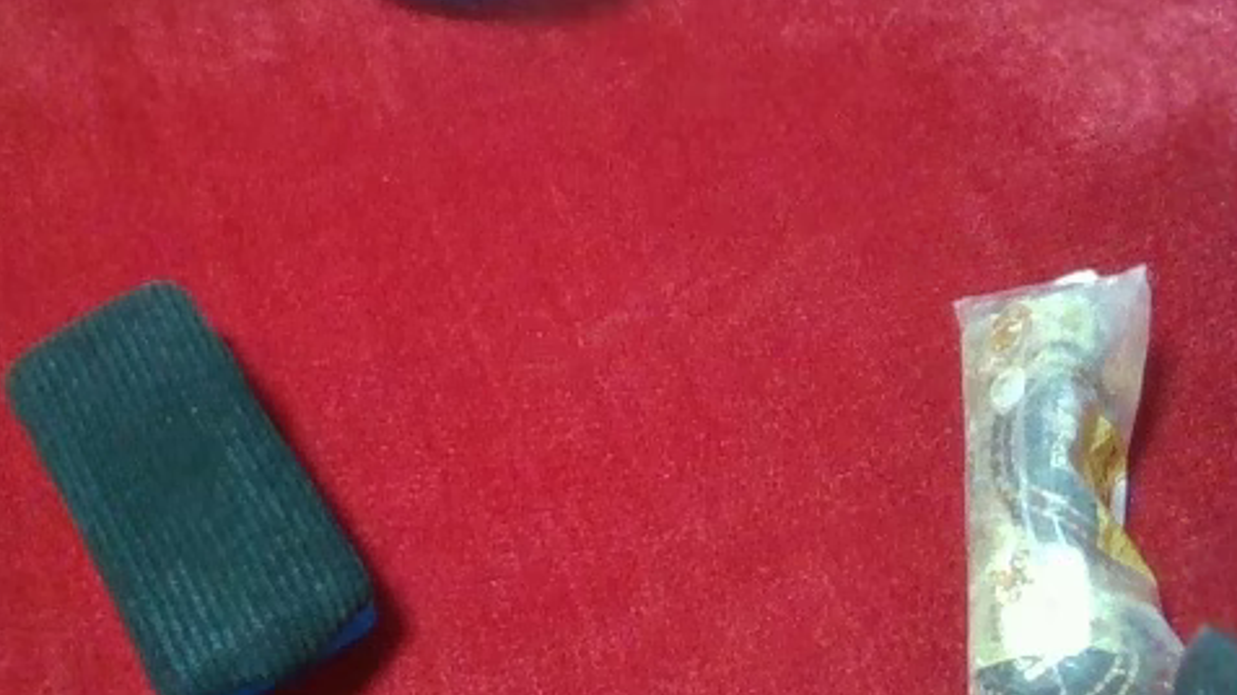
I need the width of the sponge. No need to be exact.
Probably around 5 centimetres.
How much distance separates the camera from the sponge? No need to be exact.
About 38 centimetres.
